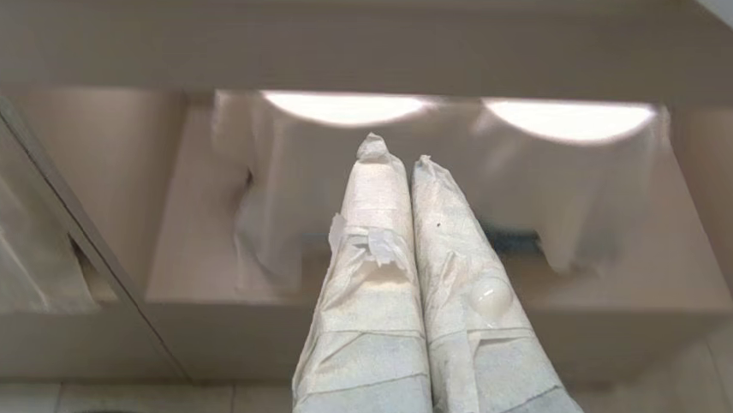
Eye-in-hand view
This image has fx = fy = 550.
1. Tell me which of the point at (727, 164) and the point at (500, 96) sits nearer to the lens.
the point at (500, 96)
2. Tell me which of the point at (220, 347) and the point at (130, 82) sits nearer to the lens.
the point at (130, 82)
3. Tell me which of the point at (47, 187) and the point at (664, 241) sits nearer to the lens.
the point at (47, 187)
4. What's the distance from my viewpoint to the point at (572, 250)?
70.1cm
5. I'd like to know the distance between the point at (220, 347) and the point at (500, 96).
66.5cm
